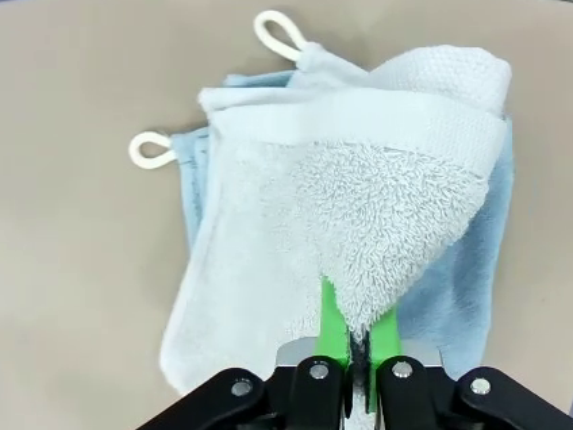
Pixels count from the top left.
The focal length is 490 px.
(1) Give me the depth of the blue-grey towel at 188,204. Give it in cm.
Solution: ~27.9 centimeters
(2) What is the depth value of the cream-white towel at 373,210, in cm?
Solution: ~12.9 centimeters
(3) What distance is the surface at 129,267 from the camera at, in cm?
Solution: ~30.9 centimeters
